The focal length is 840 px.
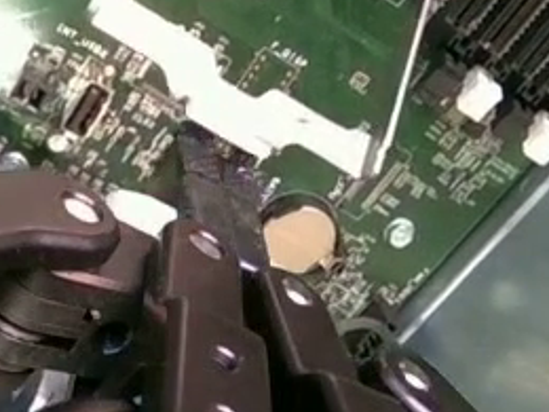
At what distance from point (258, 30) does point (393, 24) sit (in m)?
0.031

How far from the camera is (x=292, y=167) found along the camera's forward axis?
0.214m

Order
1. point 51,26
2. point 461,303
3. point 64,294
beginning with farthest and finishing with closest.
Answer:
point 461,303 → point 51,26 → point 64,294

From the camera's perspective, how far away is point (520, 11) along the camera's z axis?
201 millimetres

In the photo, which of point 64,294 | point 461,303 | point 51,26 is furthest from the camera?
point 461,303

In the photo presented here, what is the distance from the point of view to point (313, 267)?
0.225 m

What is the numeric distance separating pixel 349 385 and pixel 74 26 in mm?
118

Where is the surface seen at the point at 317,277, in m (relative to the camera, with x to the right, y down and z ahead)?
(0.011, 0.019, 0.229)

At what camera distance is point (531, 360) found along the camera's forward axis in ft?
0.639

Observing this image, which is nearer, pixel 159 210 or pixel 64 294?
pixel 64 294

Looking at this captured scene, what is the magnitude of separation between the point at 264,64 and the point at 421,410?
106 mm

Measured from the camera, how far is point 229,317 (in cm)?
10.8

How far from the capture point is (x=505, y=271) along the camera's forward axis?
0.711 feet

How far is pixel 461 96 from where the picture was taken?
19.5 centimetres

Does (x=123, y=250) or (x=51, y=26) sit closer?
(x=123, y=250)

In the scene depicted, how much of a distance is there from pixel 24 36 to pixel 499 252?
0.128 metres

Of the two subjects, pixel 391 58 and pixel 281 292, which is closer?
pixel 281 292

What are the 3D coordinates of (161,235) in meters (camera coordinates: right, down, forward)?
(-0.017, 0.004, 0.122)

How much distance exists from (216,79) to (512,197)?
83 mm

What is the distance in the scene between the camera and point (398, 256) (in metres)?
0.231

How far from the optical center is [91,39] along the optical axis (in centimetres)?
19.0

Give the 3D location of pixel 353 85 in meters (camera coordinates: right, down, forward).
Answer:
(0.018, -0.028, 0.206)

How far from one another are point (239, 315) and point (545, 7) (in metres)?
0.126
